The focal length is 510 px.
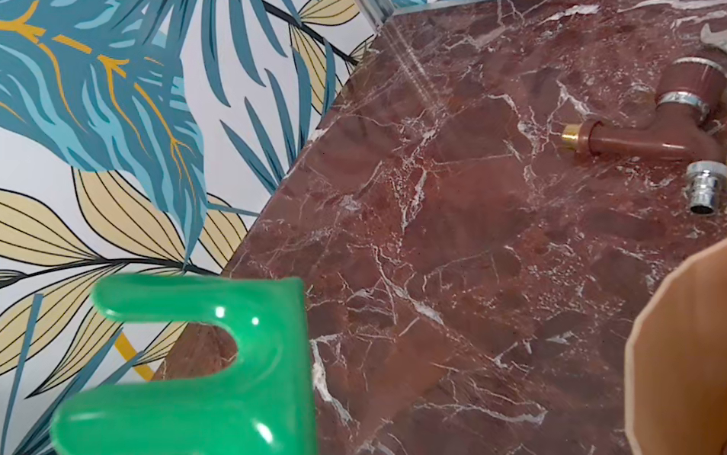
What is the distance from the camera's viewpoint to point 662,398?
0.23 meters

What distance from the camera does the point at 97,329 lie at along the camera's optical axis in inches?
23.80

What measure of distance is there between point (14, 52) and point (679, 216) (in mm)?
604

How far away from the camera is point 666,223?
0.37 metres

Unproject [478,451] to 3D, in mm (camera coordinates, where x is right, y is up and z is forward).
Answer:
(72, -136, 358)

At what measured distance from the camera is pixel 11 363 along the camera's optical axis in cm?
54.6

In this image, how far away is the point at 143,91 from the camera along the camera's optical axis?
584mm

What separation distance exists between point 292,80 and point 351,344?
1.335ft

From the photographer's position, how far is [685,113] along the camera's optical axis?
14.89 inches

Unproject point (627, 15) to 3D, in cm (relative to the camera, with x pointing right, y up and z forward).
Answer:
(23.8, 18.3, 49.2)

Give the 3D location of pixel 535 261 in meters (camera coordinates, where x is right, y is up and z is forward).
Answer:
(0.127, -0.023, 0.408)

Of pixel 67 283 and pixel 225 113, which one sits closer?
pixel 67 283

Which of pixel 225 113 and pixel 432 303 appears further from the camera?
pixel 225 113

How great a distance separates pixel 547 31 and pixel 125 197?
1.655 feet

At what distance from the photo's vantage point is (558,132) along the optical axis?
463 mm

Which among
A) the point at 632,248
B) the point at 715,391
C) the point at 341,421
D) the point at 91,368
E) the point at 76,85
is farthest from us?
the point at 91,368

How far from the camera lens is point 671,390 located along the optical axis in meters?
0.24

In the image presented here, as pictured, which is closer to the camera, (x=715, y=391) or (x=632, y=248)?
(x=715, y=391)

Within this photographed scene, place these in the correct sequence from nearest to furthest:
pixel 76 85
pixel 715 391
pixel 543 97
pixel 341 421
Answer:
pixel 715 391
pixel 341 421
pixel 543 97
pixel 76 85

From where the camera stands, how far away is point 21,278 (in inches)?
21.09

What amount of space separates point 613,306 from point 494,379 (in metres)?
0.09

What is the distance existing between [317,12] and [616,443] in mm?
619

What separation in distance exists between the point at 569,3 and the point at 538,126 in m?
0.16
